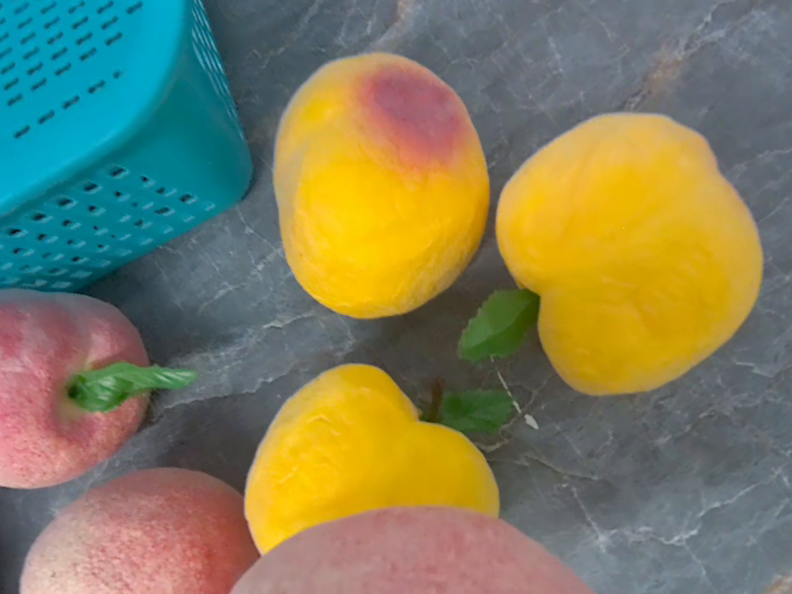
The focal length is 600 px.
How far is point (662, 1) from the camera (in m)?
0.234
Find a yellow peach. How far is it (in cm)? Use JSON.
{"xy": [377, 158], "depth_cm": 17.5}
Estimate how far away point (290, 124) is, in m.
0.189
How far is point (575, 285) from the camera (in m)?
0.164
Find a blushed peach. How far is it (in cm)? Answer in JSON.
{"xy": [137, 560], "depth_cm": 19.2}
